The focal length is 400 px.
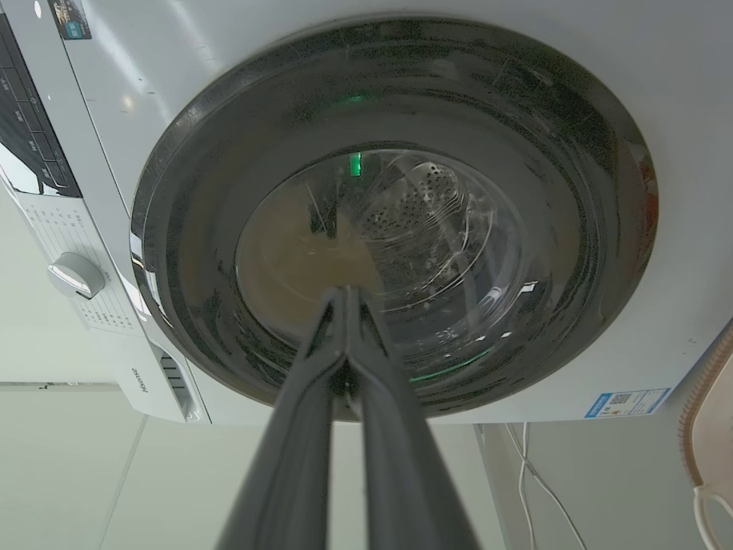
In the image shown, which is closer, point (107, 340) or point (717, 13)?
point (717, 13)

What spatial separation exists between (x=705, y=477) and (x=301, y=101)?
545 mm

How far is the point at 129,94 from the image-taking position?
31.6 centimetres

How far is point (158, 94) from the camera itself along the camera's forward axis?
1.036 feet

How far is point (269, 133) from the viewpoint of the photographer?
0.977 feet

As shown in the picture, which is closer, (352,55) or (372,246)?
(352,55)

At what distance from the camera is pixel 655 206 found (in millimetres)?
358

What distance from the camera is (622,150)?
12.63 inches

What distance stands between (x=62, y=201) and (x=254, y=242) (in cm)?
21.0

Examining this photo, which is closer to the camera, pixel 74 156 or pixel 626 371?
pixel 74 156

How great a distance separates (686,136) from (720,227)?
4.92 inches

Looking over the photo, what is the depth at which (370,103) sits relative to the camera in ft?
0.951

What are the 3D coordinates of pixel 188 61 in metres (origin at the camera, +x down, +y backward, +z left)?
(-0.167, -0.298, 0.139)

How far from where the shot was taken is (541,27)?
0.952 ft

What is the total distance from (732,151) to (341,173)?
1.129ft

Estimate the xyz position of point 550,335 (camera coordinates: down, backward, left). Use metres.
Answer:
(0.066, -0.438, -0.199)

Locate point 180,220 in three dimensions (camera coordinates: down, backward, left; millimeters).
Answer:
(-47, -331, 161)

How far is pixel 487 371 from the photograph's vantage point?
0.482 m

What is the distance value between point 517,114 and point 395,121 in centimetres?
8.9

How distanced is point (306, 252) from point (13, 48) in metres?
0.309

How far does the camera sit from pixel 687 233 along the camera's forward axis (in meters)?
0.405
